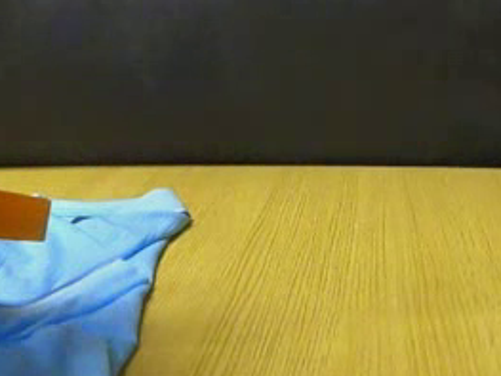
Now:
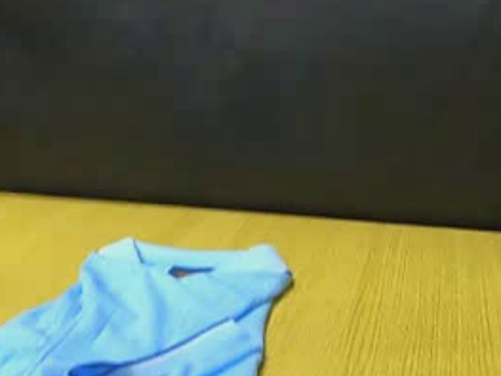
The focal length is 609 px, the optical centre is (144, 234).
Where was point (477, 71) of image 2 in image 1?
[365, 11]
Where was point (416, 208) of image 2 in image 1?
[319, 151]
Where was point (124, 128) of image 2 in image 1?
[31, 95]
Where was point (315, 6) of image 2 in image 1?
out of view
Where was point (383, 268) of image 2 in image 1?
[282, 206]
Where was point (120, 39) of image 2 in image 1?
[19, 9]
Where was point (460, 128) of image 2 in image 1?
[354, 68]
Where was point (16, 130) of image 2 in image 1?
out of view
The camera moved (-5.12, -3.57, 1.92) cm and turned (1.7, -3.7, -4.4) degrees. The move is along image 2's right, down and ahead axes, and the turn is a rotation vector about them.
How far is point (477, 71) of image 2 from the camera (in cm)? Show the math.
In image 1: (365, 11)
Lens distortion: too large to triangulate
Depth: about 50.1 cm
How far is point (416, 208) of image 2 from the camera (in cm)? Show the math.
In image 1: (319, 151)
Lens distortion: too large to triangulate
Depth: about 58.9 cm
